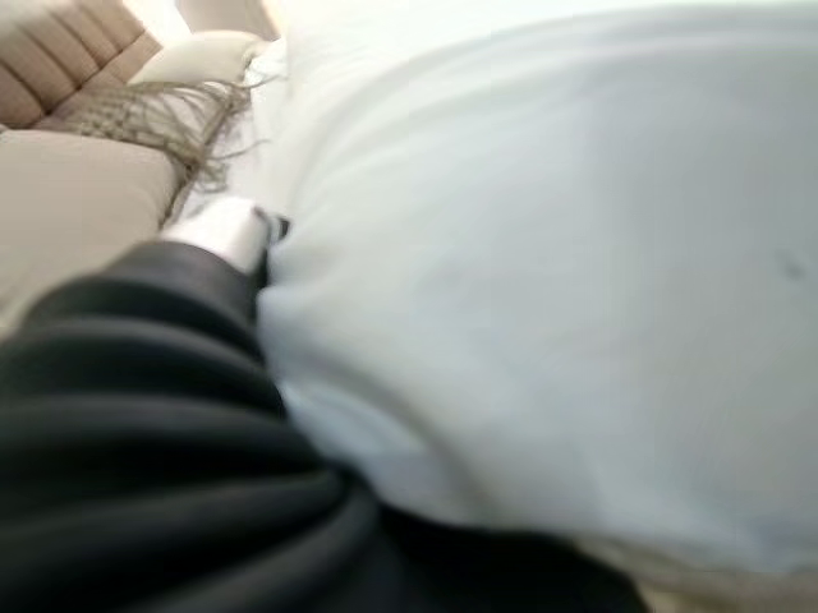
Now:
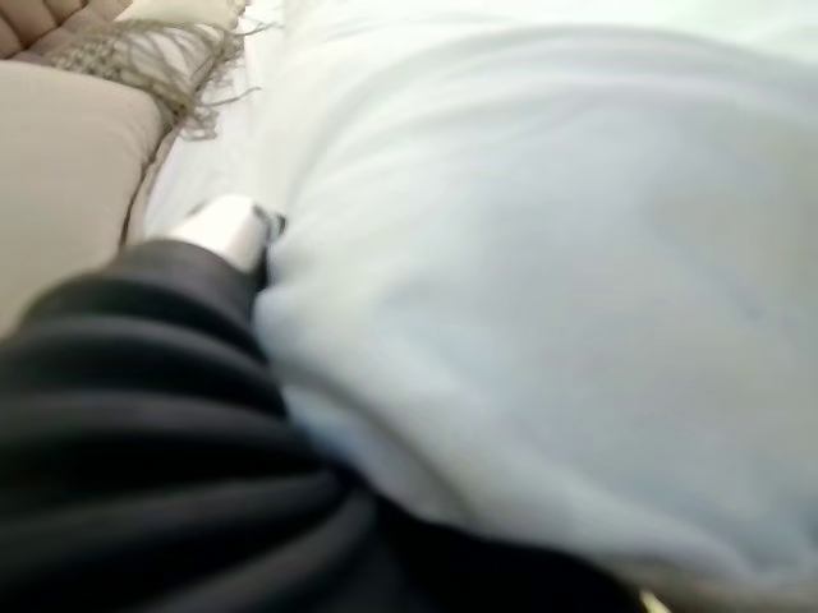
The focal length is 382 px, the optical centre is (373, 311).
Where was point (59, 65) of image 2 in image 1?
[78, 130]
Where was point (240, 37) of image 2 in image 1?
[247, 90]
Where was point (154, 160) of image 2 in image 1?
[169, 215]
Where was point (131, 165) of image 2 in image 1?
[148, 222]
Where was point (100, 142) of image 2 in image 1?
[119, 202]
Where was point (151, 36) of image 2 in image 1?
[163, 97]
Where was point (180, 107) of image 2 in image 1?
[193, 162]
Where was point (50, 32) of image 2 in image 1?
[70, 97]
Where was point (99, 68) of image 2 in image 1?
[115, 131]
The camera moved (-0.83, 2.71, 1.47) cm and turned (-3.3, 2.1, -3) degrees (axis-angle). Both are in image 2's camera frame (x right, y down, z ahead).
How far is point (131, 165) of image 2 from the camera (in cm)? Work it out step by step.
In image 1: (148, 222)
Lens distortion: small
With the camera's turn undone = (148, 222) rotated by (3.3, -2.1, 3) degrees = (131, 184)
Shift in y = 184 − 165 = 19 px
Pixels from centre = 184 − 311 = -127 px
Depth = (focal length × move down − pixels from centre × move ahead) / shift = (382 × 2.71 − (-127) × 1.47) / 19 = (1035.22 − (-186.69)) / 19 = 1221.91 / 19 = 64.3 cm
